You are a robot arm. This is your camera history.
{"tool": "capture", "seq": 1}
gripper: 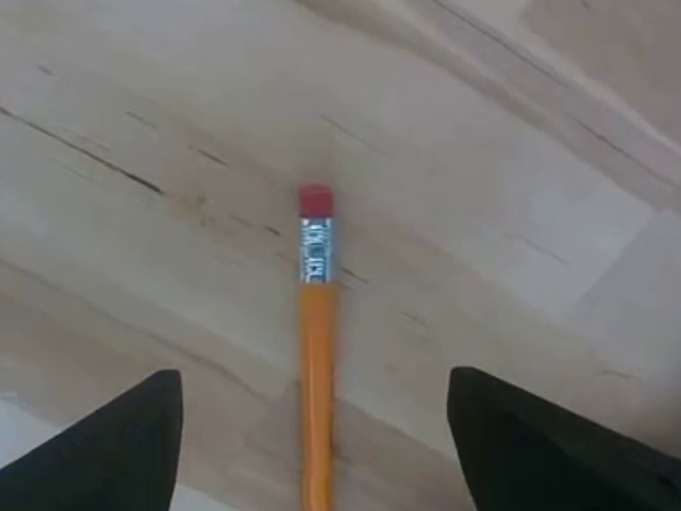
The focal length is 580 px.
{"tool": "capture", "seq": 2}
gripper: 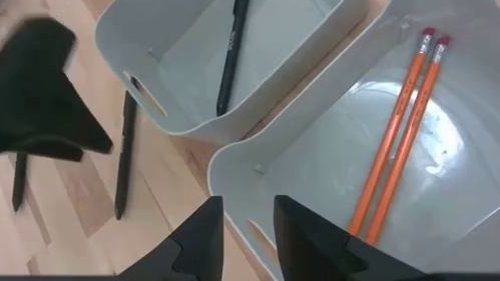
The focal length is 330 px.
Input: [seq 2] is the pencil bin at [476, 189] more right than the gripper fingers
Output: Yes
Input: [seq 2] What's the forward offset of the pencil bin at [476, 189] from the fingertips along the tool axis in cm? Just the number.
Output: 9.1
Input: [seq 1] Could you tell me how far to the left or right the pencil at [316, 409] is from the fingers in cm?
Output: 0.3 right
